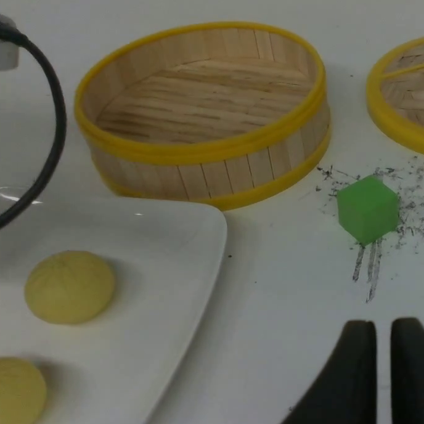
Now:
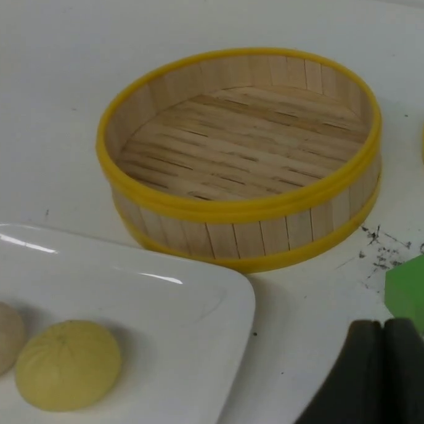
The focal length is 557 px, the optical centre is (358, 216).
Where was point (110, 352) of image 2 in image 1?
[105, 273]
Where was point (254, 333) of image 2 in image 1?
[228, 256]
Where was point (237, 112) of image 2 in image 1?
[198, 81]
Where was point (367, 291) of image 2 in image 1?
[324, 215]
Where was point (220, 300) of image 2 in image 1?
[196, 230]
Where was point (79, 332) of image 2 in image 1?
[77, 257]
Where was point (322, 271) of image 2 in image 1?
[284, 204]
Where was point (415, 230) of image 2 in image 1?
[363, 165]
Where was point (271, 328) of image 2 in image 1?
[243, 250]
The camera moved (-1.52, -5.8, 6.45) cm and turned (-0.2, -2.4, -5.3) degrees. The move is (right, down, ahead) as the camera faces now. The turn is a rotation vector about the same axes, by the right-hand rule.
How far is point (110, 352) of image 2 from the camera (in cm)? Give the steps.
Match in image 1: (105, 273)
Lens distortion: small
Without the rotation = (105, 273) rotated by (0.2, 2.4, 5.3) degrees = (129, 248)
Parallax in y = 248 - 352 = -104 px
Pixels from centre = 248 - 216 = 32 px
Depth = (focal length * move down - pixels from centre * move ahead) / parallax = (557 * (-5.8) - 32 * 6.45) / (-104) = (-3230.6 - 206.4) / (-104) = -3437 / (-104) = 33.0 cm
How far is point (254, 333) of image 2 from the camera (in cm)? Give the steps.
Match in image 1: (228, 256)
Lens distortion: small
Without the rotation = (228, 256) rotated by (0.2, 2.4, 5.3) degrees = (249, 243)
Parallax in y = 243 - 333 = -90 px
Pixels from centre = 243 - 216 = 27 px
Depth = (focal length * move down - pixels from centre * move ahead) / parallax = (557 * (-5.8) - 27 * 6.45) / (-90) = (-3230.6 - 174.15) / (-90) = -3404.75 / (-90) = 37.8 cm
